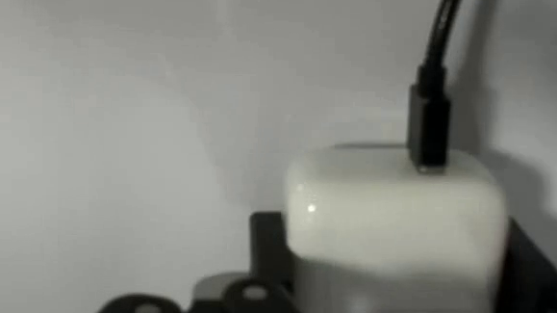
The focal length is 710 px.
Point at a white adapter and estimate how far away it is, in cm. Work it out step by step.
Location: (396, 230)
Edges: (294, 262), (501, 259)
Size in the image = √((501 − 294)² + (262 − 259)²) = 207 px
Real size ≈ 4.2 cm
Depth = focal length × real size / size in the image = 710 × 4.2 / 207 = 14.4 cm
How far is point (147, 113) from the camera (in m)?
0.177
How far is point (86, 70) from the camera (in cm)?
17.2
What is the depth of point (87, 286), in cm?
19.8
